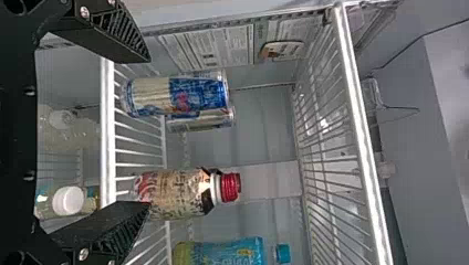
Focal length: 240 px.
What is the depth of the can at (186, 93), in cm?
30.0
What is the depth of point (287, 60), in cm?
45.9
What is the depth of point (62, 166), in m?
0.567
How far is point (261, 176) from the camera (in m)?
0.582
